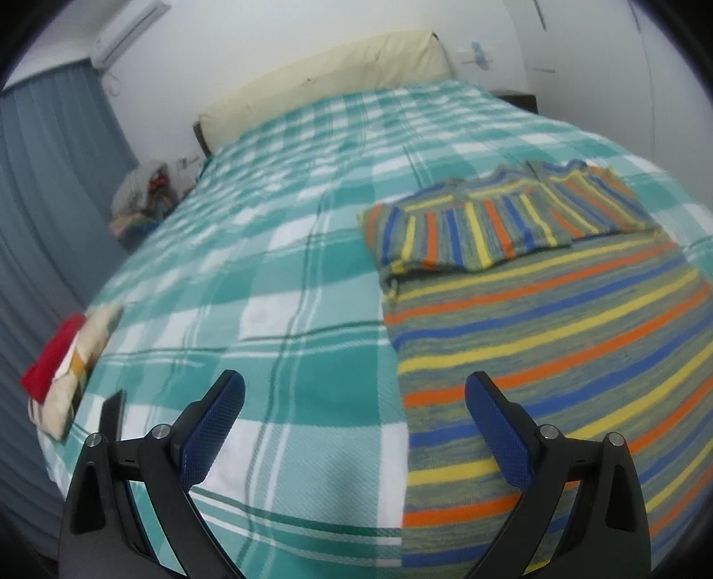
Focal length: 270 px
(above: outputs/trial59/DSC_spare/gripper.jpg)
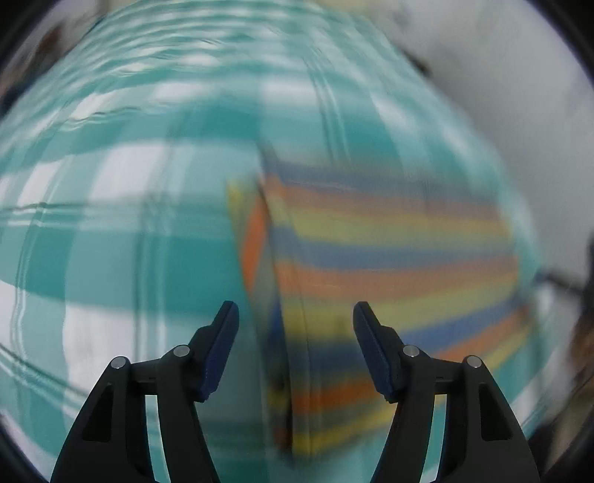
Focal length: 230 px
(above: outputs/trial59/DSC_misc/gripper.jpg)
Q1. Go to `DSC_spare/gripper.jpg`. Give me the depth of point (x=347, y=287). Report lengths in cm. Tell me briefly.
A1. From the lens, point (x=347, y=287) is about 28.1 centimeters away.

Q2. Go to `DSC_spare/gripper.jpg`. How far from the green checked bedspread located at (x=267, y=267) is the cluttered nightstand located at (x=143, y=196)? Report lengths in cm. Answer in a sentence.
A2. The distance from the cluttered nightstand located at (x=143, y=196) to the green checked bedspread located at (x=267, y=267) is 188.6 centimeters.

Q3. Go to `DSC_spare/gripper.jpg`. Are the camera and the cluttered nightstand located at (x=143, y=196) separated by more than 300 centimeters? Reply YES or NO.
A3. NO

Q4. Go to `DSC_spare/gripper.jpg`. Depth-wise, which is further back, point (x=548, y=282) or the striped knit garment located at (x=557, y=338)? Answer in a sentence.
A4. Given point (x=548, y=282) and the striped knit garment located at (x=557, y=338), the farther one from the lens is point (x=548, y=282).

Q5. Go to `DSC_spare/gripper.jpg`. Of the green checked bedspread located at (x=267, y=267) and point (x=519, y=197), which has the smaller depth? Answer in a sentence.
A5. Depth-wise, of the green checked bedspread located at (x=267, y=267) and point (x=519, y=197), the nearer is point (x=519, y=197).

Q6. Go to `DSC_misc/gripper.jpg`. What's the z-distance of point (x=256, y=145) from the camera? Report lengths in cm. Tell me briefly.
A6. The distance from the camera to point (x=256, y=145) is 21.3 centimeters.

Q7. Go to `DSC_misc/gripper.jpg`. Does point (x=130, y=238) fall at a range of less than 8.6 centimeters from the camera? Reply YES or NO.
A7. NO

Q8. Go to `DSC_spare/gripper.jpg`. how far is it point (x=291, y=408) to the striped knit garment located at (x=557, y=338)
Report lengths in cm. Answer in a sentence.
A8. The 3D distance between point (x=291, y=408) and the striped knit garment located at (x=557, y=338) comes to 20.7 centimeters.

